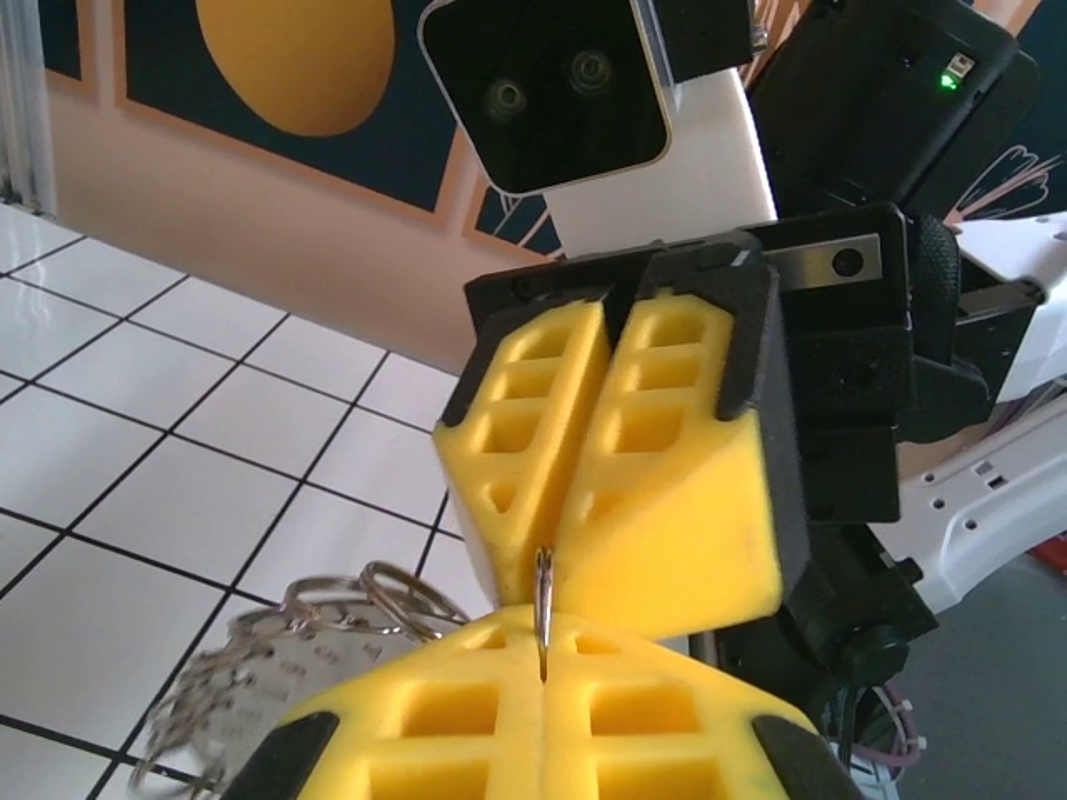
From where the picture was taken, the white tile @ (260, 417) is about 19.8 inches away.
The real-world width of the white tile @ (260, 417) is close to 3.7 inches.
